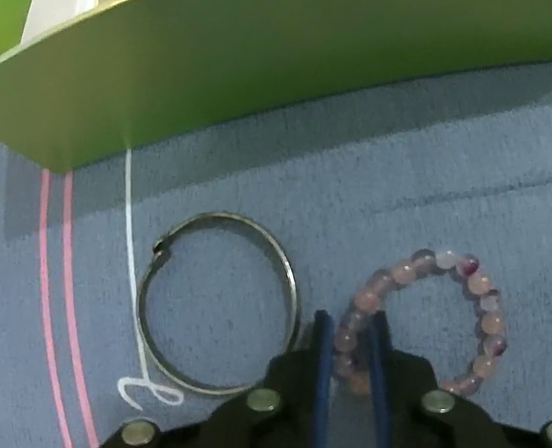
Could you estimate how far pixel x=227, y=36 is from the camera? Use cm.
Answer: It's roughly 10.5 cm from the lens.
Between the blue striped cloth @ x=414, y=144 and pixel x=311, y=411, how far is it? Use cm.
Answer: About 10.1 cm.
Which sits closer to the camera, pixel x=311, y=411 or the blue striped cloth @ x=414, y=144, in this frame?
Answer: Pixel x=311, y=411, I think.
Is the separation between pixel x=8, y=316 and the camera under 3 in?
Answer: no
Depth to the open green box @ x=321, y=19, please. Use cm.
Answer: I'd say 10.5 cm.
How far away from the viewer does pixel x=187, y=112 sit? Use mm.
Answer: Pixel x=187, y=112 sits about 140 mm away.
